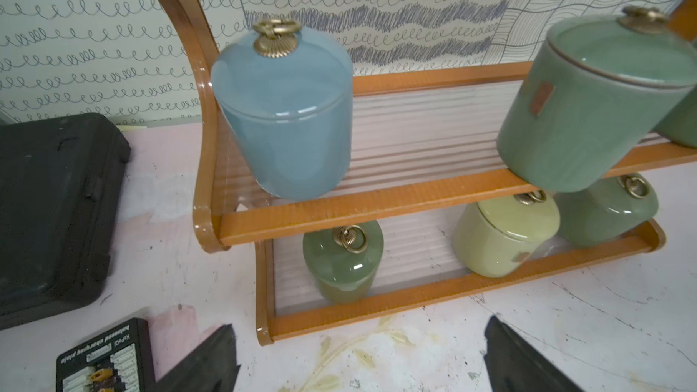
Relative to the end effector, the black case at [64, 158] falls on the left.
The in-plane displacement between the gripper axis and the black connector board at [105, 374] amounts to 23.7 centimetres left and 16.0 centimetres down.
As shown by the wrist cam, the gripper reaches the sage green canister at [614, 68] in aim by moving up.
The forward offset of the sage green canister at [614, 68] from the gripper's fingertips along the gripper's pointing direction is 8.4 centimetres.
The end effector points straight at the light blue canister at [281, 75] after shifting 3.9 centimetres left and 7.9 centimetres up.
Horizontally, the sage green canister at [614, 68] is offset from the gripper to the right.
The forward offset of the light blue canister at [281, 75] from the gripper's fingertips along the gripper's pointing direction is 7.2 centimetres.
